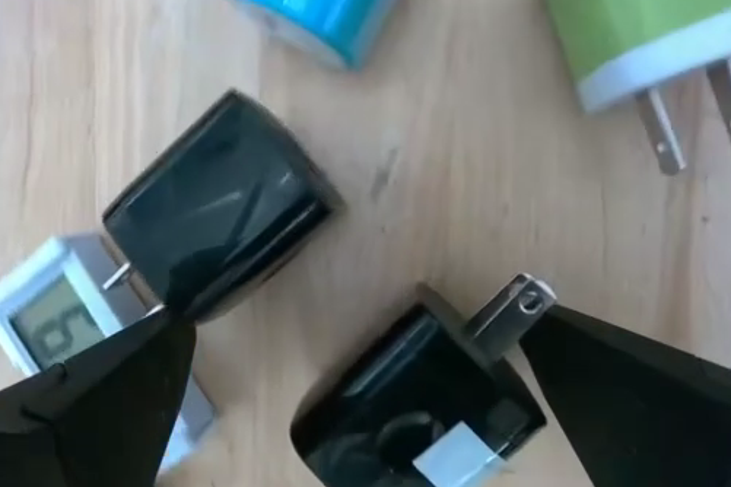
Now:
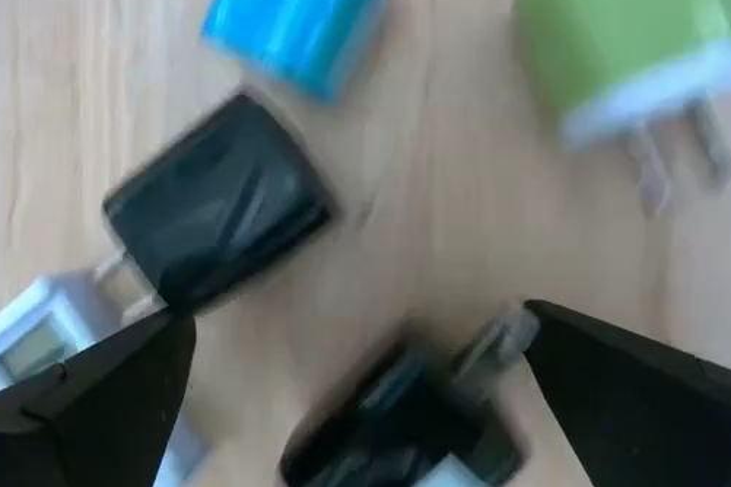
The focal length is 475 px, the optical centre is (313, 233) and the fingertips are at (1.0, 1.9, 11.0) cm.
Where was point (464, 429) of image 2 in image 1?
[476, 392]
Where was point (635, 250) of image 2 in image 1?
[653, 215]
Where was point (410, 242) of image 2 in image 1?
[427, 208]
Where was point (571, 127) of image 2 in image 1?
[587, 95]
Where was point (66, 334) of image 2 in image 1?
[77, 294]
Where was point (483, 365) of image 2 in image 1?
[500, 325]
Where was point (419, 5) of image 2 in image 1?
out of view
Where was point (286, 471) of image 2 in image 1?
[295, 436]
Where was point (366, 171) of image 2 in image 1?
[386, 136]
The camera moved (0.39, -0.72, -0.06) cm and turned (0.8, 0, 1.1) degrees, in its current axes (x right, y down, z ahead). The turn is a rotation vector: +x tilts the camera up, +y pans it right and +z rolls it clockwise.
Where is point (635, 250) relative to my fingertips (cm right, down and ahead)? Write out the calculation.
Same point in image 1: (653, 215)
Lens distortion: small
Corrected for the turn = (653, 215) rotated by (-0.8, 0, -1.1) degrees = (652, 215)
Disparity in y = 215 - 250 = -35 px
Pixels from centre = 215 - 233 = -18 px
Depth = (focal length * move down - pixels from centre * move ahead) / disparity = (475 * (-0.72) - (-18) * (-0.06)) / (-35) = (-342 - 1.08) / (-35) = -343.08 / (-35) = 9.8 cm
Right of the camera = (x - centre x) * depth / focal length = (635 - 313) * 9.8 / 475 = 6.6 cm
Down from the camera = (y - centre y) * depth / focal length = (250 - 233) * 9.8 / 475 = 0.4 cm
From the fingertips = (right, down, depth) - fingertips = (6.6, 0.4, 9.8) - (1.0, 1.9, 11.0) = (5.6, -1.5, -1.2) cm
Between the fingers? no
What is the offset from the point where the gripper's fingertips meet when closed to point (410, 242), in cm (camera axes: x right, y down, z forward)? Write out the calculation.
Same point in image 1: (427, 208)
Lens distortion: small
Corrected for the turn = (427, 208) rotated by (-0.8, 0, -1.1) degrees = (426, 212)
Disparity in y = 212 - 242 = -30 px
Pixels from centre = 212 - 233 = -21 px
Depth = (focal length * move down - pixels from centre * move ahead) / disparity = (475 * (-0.72) - (-21) * (-0.06)) / (-30) = (-342 - 1.26) / (-30) = -343.26 / (-30) = 11.4 cm
Right of the camera = (x - centre x) * depth / focal length = (410 - 313) * 11.4 / 475 = 2.3 cm
Down from the camera = (y - centre y) * depth / focal length = (242 - 233) * 11.4 / 475 = 0.2 cm
From the fingertips = (right, down, depth) - fingertips = (2.3, 0.2, 11.4) - (1.0, 1.9, 11.0) = (1.3, -1.7, 0.4) cm
Between the fingers? maybe
